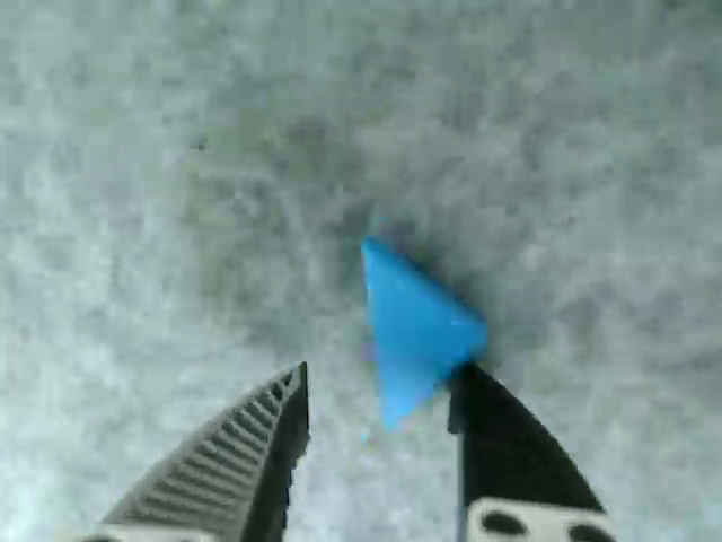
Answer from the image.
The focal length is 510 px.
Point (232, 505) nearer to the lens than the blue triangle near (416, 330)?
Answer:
Yes.
